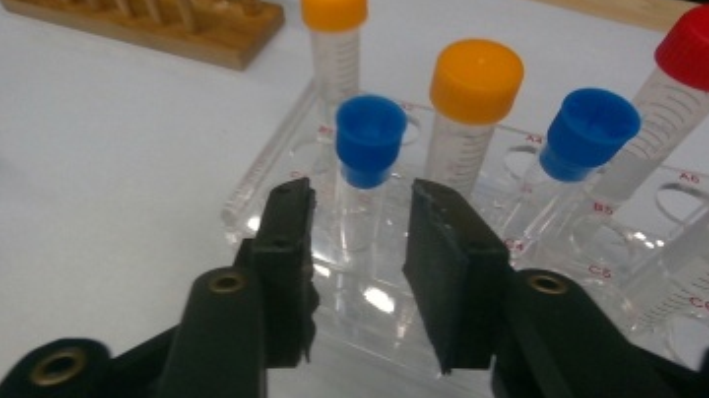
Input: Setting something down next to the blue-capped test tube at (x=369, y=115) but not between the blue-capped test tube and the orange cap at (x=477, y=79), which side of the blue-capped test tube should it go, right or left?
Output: left
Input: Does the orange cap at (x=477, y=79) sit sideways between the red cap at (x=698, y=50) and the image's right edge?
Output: no
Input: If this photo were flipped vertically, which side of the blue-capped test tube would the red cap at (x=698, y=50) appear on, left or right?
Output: right
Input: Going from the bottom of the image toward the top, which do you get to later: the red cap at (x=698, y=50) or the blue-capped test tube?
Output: the red cap
